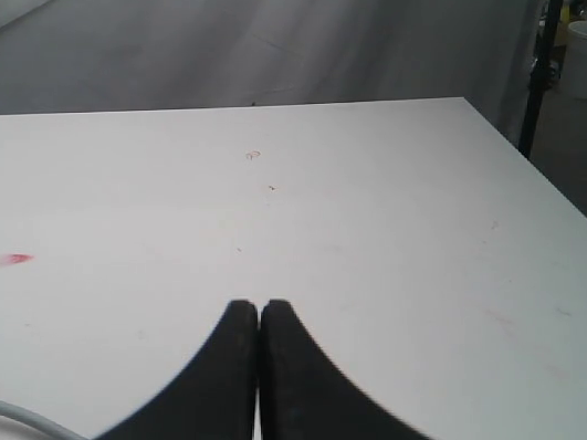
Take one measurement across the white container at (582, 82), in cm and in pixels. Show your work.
Physical size ≈ 37.5 cm
Edge pixels: (582, 21), (582, 97)
Size in the image = 97 − 21 = 76 px
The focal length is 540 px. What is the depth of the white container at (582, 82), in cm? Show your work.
Depth = focal length × physical size ÷ size in the image = 540 × 37.5 ÷ 76 = 266.4 cm
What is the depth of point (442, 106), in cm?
67.6
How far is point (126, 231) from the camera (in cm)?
45.8
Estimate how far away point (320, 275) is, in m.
0.41
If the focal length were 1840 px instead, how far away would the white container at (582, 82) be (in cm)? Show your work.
Depth = focal length × physical size ÷ size in the image = 1840 × 37.5 ÷ 76 = 907.9 cm
